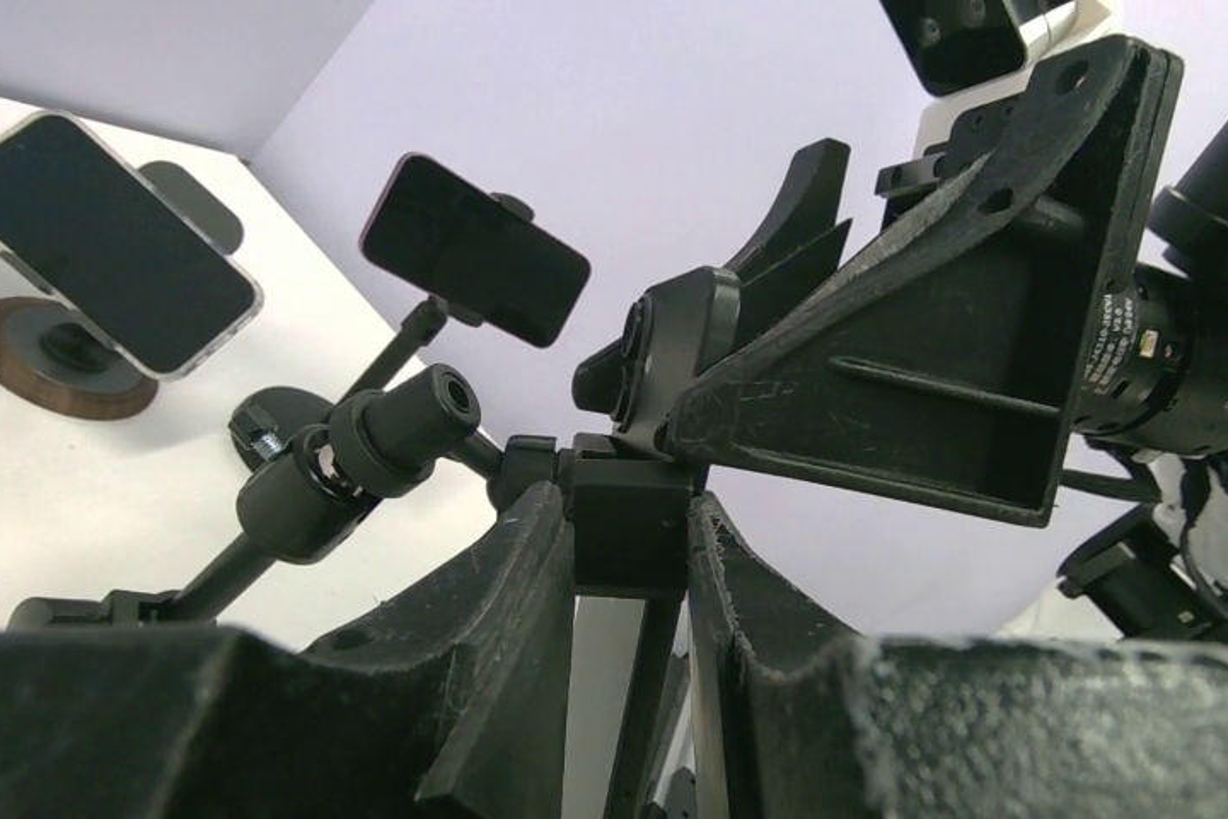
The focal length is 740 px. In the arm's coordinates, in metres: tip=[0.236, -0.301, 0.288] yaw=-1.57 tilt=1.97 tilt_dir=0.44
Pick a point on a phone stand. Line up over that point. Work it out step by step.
Phone stand: at (34, 345)
Going straight down, the gripper lands at: (631, 499)
Error right in the image ≈ -0.231 m
Error up in the image ≈ 0.258 m
Image right, in the arm's axes = (cos(yaw), sin(yaw)) = (cos(-1.57), sin(-1.57)) = (0.001, -1.000)
Image up, in the arm's axes = (-sin(yaw), cos(yaw)) = (1.000, 0.001)
Move = error right × image right + error up × image up = -0.231 × (0.001, -1.000) + 0.258 × (1.000, 0.001) = (0.258, 0.231) m
Goal = tip + move = (0.236, -0.301) + (0.258, 0.231) = (0.494, -0.070) m
Length of the move = √(0.258² + 0.231²) = 0.346 m
Lined up before moving (within 0.02 m)? 0.346 ≥ 0.02, so no
